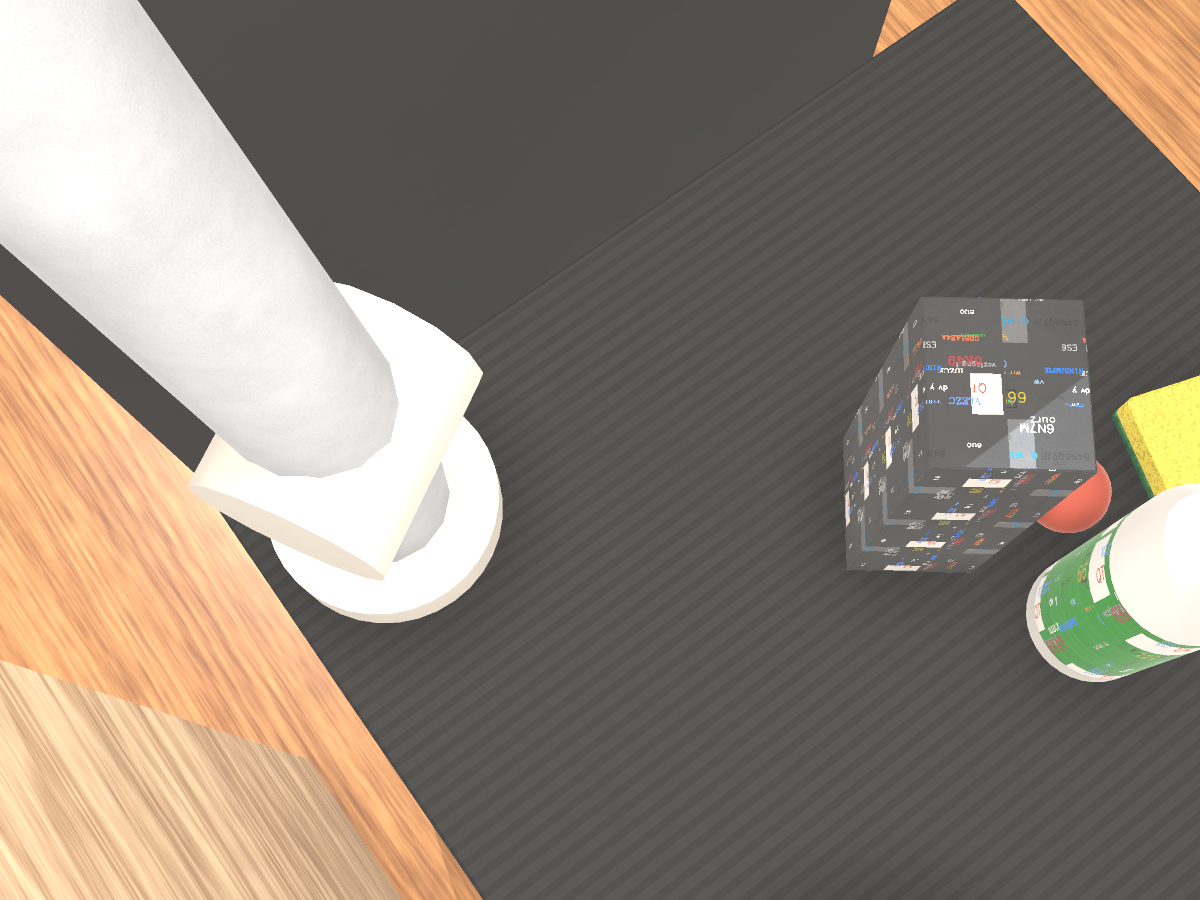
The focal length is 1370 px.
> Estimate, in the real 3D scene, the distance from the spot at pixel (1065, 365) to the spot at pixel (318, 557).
Between the spot at pixel (1065, 365) and the spot at pixel (318, 557), the distance is 327 millimeters.
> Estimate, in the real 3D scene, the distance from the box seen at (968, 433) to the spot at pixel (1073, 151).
Between the box seen at (968, 433) and the spot at pixel (1073, 151), the distance is 327 millimeters.
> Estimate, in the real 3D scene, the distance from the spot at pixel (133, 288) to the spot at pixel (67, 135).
Between the spot at pixel (133, 288) and the spot at pixel (67, 135), the distance is 67 millimeters.
